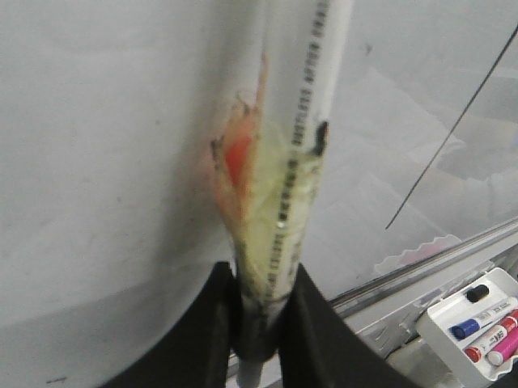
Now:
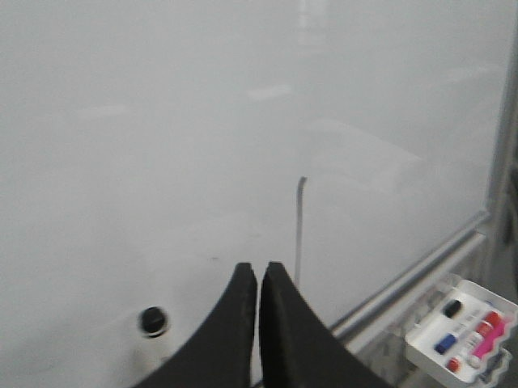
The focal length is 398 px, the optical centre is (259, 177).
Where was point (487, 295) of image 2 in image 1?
[517, 289]
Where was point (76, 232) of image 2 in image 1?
out of view
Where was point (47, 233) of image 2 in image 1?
out of view
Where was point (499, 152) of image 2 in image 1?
out of view
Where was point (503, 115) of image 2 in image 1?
out of view
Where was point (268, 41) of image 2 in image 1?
out of view
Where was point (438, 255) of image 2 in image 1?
[515, 226]
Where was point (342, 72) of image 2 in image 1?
out of view
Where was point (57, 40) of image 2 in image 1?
out of view
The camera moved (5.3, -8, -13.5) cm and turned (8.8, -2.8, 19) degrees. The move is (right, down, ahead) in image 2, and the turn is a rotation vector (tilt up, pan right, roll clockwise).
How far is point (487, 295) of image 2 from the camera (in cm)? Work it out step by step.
In image 1: (517, 289)
Lens distortion: small
With the camera's turn undone = (517, 289) rotated by (-8.8, 2.8, -19) degrees = (592, 260)
Shift in x = 592 - 487 = 105 px
Pixels from centre = 592 - 259 = 333 px
Depth = (focal length * move right - pixels from centre * move ahead) / shift = (398 * 5.3 - 333 * (-13.5)) / 105 = (2109.4 - (-4495.5)) / 105 = 6604.9 / 105 = 62.9 cm
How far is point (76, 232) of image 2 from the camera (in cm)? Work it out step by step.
In image 1: out of view, so can't triangulate
Depth ≈ 18.5 cm
